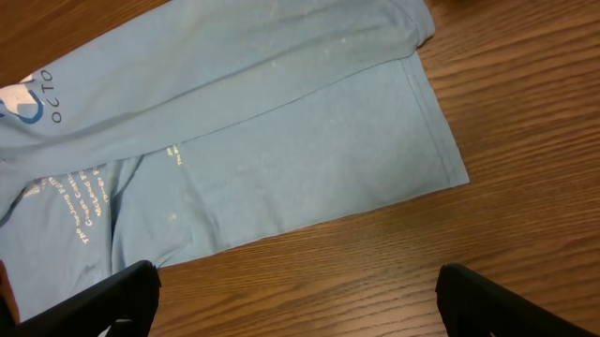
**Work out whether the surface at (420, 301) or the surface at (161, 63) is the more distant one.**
The surface at (161, 63).

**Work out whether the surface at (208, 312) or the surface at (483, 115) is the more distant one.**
The surface at (208, 312).

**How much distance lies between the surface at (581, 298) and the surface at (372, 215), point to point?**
6.7 inches.

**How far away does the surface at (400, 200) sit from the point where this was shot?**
10.6 inches.

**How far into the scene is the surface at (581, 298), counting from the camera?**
9.4 inches.

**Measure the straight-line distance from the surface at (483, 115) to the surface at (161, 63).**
12.5 inches.

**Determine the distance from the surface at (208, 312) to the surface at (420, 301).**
8.8 inches.

